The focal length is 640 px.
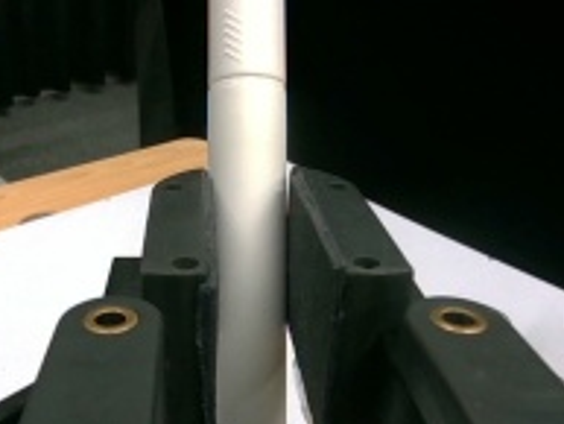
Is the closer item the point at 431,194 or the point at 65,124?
the point at 431,194

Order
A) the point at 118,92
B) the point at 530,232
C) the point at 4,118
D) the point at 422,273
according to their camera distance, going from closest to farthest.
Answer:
the point at 422,273 < the point at 530,232 < the point at 4,118 < the point at 118,92

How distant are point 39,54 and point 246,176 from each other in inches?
99.80

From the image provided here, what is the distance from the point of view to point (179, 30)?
4.814ft

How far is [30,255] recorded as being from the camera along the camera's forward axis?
434 millimetres

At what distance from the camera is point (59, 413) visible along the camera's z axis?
2.23 inches

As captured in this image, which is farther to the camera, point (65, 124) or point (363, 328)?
point (65, 124)

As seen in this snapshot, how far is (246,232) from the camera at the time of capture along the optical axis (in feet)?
0.318

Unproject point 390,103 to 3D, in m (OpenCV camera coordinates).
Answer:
(0.166, -0.169, 1.043)

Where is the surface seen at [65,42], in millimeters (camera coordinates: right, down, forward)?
(-853, -668, 2458)

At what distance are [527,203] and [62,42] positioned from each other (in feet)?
6.721

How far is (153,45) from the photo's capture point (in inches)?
59.65

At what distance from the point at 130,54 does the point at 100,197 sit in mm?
2338

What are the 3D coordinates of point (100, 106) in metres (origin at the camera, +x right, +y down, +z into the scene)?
(-0.735, -0.426, 2.531)

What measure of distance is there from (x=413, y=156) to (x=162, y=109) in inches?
29.01

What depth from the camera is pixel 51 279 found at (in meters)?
0.415

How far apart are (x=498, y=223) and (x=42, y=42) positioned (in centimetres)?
198.3

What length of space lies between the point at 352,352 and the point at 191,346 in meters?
0.021

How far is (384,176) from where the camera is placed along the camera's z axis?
1.082 meters

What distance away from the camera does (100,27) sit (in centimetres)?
256.6

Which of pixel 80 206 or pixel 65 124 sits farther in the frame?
pixel 65 124

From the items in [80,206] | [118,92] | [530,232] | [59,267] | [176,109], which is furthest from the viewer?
[118,92]

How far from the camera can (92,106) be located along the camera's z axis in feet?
8.256
